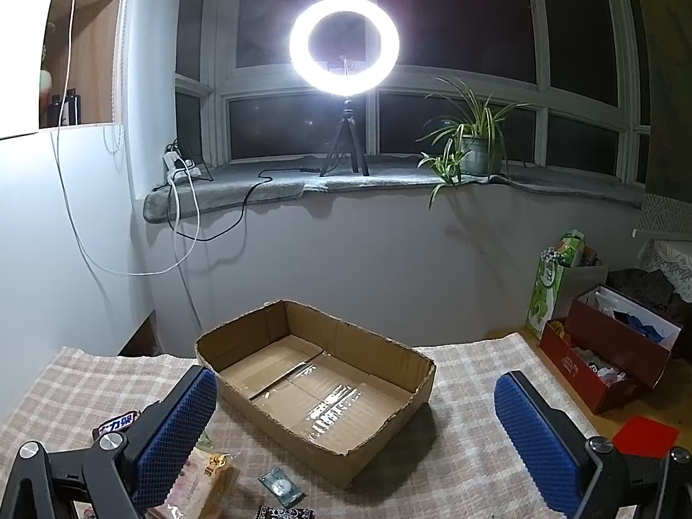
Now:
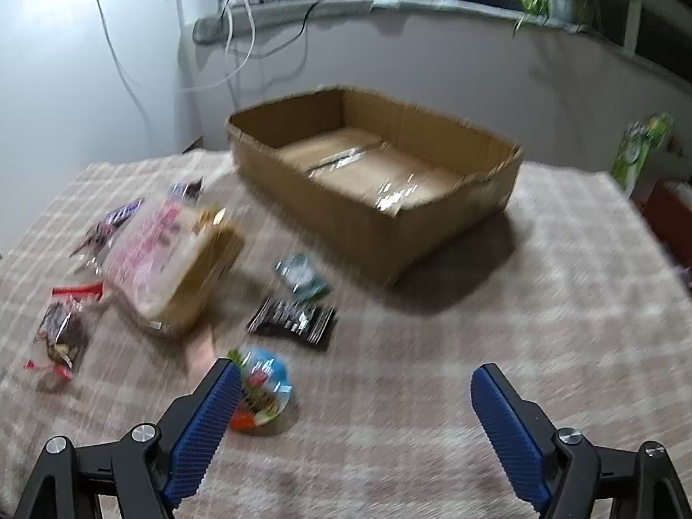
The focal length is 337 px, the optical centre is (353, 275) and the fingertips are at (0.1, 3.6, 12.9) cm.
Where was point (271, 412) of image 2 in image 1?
out of view
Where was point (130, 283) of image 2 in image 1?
[166, 508]
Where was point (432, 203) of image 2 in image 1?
[370, 440]
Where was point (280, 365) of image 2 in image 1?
out of view
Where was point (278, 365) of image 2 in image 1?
out of view
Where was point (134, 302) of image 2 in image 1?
out of view
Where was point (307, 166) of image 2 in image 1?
[266, 386]
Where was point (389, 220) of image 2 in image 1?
[341, 456]
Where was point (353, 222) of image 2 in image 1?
[314, 454]
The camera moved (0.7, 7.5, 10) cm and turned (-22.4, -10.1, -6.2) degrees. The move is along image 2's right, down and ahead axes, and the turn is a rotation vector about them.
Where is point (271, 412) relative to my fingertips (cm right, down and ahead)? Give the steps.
Match in image 1: out of view, so can't triangulate
Estimated depth ~ 15.1 cm
Right of the camera ~ -4.0 cm
Down from the camera ~ 6.7 cm
From the fingertips = (right, down, depth) - fingertips = (-4.0, 6.7, 15.1) - (0.1, 3.6, 12.9) = (-4.1, 3.1, 2.2) cm
If I closed now, would that point be between the fingertips? no
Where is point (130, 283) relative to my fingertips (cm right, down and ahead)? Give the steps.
Match in image 1: (166, 508)
Lens distortion: too large to triangulate
Estimated depth ~ 17.7 cm
Right of the camera ~ -13.9 cm
Down from the camera ~ 0.5 cm
From the fingertips = (right, down, depth) - fingertips = (-13.9, 0.5, 17.7) - (0.1, 3.6, 12.9) = (-14.0, -3.1, 4.8) cm
If I closed now, would that point be between the fingertips? no
